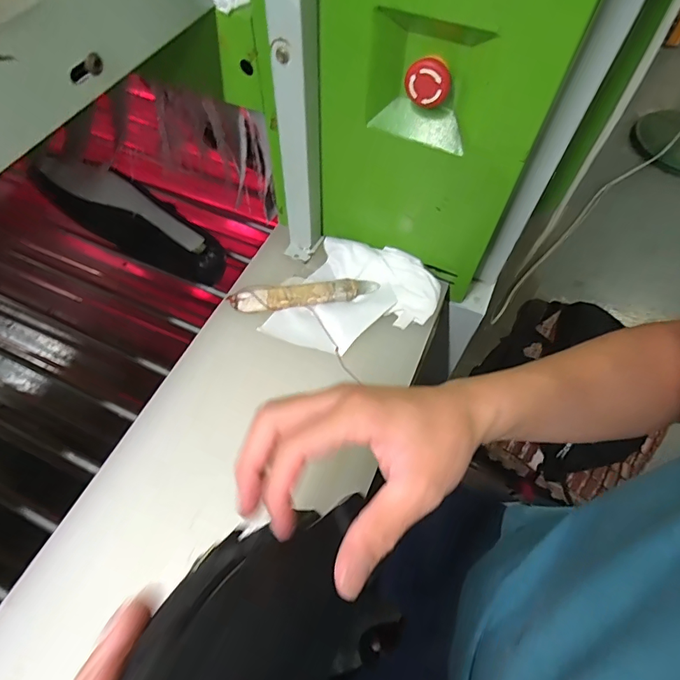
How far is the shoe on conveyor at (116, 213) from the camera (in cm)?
60.2
